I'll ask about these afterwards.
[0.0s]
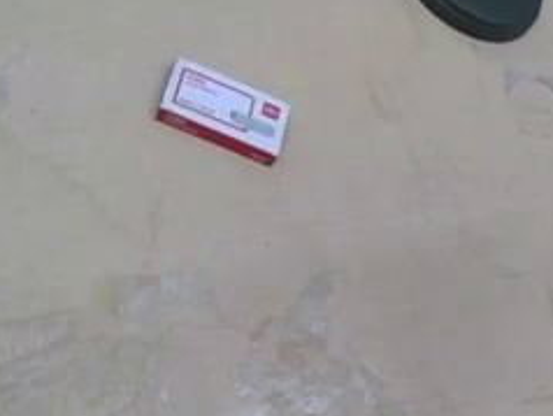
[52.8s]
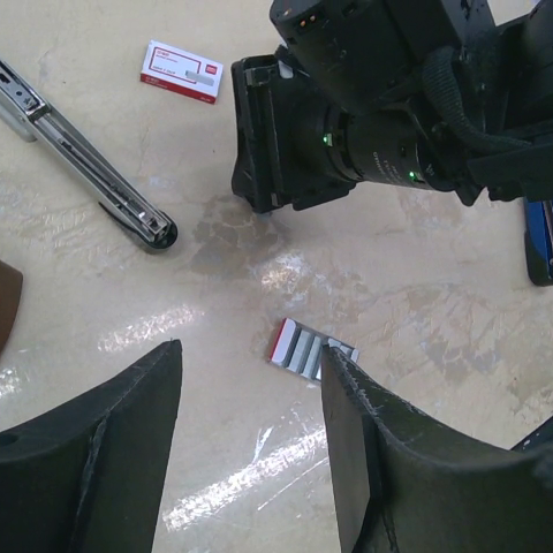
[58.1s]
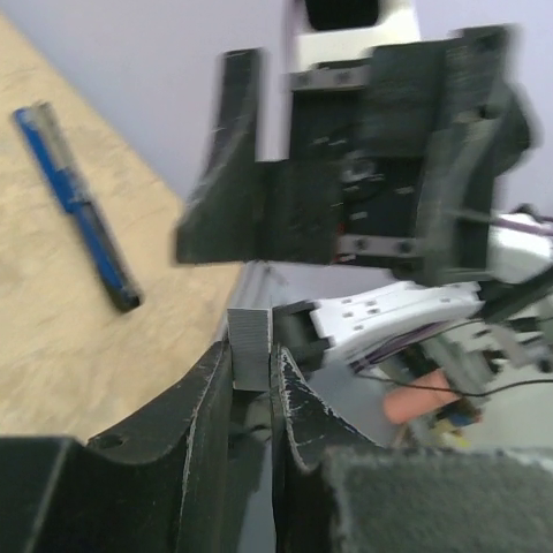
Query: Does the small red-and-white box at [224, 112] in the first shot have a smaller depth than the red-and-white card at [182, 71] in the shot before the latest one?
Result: No.
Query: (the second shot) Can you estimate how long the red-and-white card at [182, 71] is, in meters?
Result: 0.067 metres.
